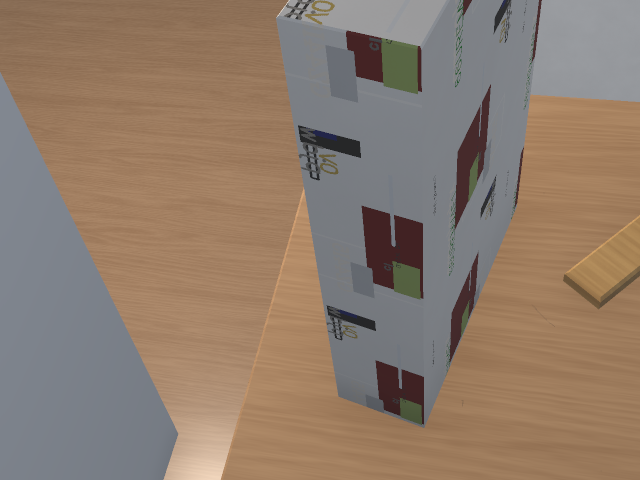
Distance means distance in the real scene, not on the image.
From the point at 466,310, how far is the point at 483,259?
3.4 centimetres

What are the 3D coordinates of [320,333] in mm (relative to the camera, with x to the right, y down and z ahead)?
(0, 61, 581)

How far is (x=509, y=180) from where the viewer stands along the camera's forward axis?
0.565m

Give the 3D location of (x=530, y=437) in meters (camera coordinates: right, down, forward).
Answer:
(0.123, 0.116, 0.523)

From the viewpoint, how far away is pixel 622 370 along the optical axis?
21.40 inches

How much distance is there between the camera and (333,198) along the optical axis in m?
0.394

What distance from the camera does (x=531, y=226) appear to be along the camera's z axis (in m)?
0.618

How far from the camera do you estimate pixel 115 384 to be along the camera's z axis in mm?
1149

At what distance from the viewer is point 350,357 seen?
1.651ft

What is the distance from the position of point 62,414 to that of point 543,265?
2.078 ft

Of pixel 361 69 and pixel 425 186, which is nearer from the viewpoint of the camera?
pixel 361 69

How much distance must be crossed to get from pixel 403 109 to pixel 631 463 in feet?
0.944

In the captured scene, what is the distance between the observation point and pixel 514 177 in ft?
1.905

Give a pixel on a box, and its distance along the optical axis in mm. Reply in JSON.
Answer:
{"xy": [406, 175], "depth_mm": 360}

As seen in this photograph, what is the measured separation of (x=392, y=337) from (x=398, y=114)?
163 mm

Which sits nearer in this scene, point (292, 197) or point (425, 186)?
point (425, 186)

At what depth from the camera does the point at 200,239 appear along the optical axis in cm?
164.8

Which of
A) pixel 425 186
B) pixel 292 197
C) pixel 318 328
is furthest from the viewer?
pixel 292 197
